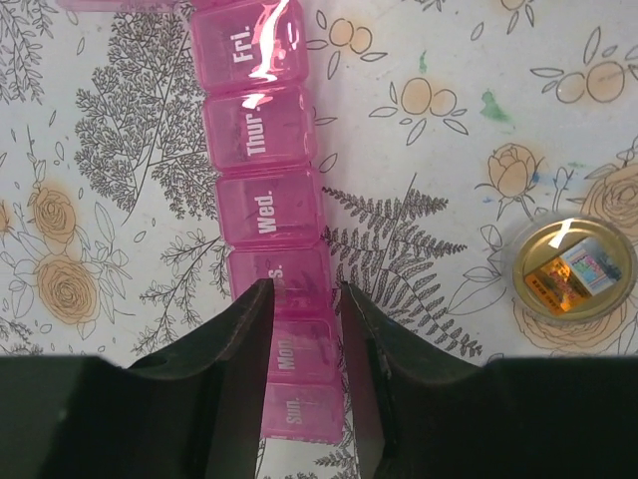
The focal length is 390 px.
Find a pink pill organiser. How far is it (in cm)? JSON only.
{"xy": [249, 42], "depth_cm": 13.1}
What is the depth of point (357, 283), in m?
0.166
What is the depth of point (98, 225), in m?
0.192
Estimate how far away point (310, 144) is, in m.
0.134
